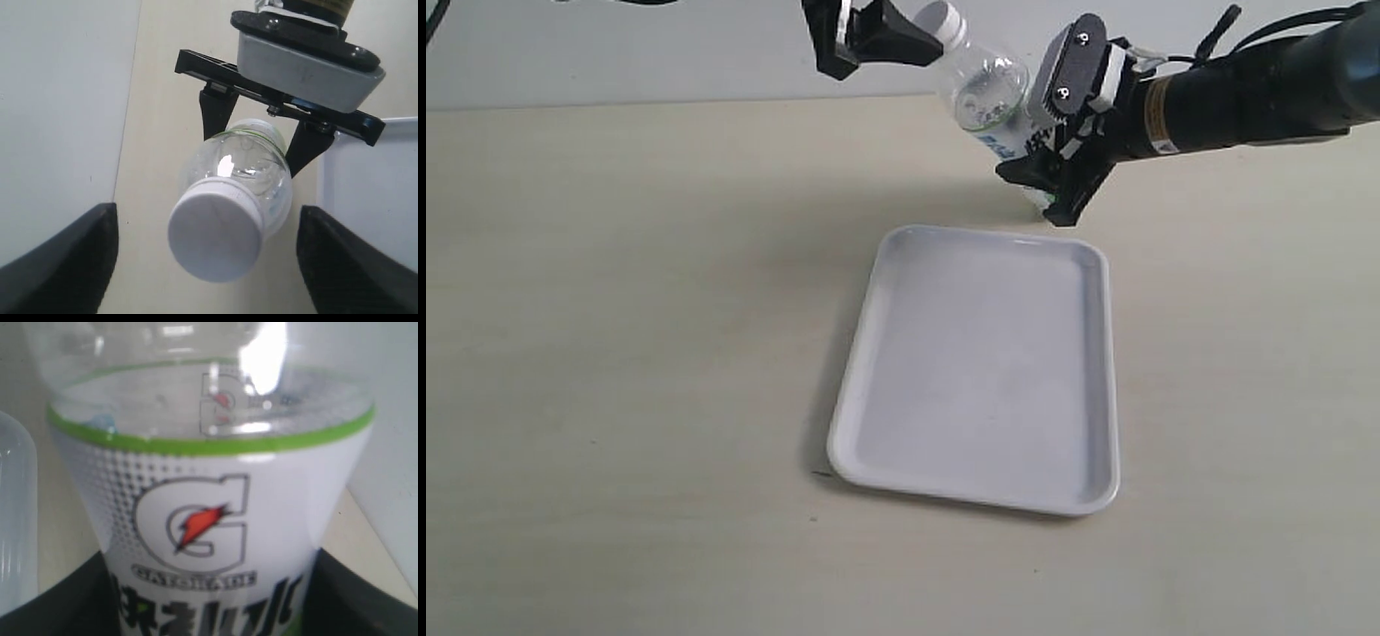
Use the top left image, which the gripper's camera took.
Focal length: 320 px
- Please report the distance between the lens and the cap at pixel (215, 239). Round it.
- 5 inches
